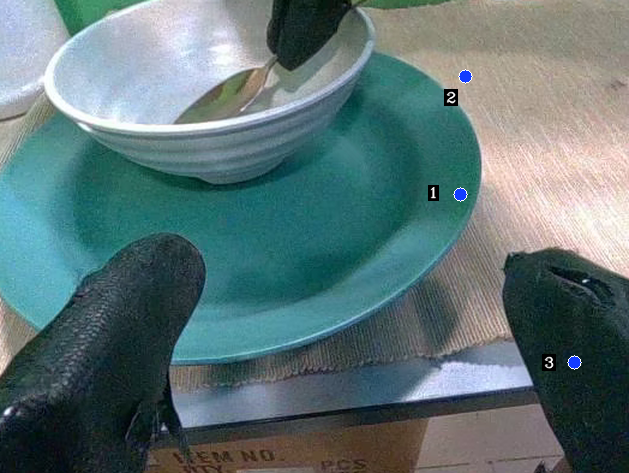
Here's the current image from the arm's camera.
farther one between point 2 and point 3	Point 2
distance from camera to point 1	20 centimeters
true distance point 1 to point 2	14 centimeters
